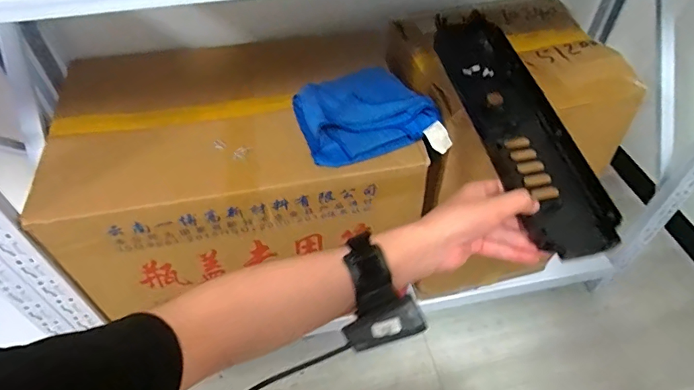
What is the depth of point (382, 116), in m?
0.68
